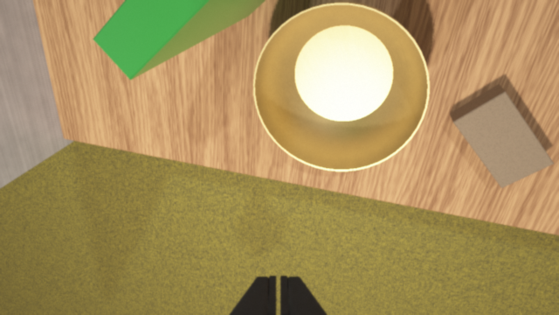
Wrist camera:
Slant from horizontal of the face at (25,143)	90°
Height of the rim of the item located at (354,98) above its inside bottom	5.5 centimetres
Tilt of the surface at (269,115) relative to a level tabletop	81°
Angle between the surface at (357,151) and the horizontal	73°
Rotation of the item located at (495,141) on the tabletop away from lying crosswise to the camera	48°
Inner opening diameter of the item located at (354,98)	14.0 centimetres
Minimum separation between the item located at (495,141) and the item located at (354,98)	4.2 centimetres
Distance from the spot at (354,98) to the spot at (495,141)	13.2 centimetres
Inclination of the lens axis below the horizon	59°
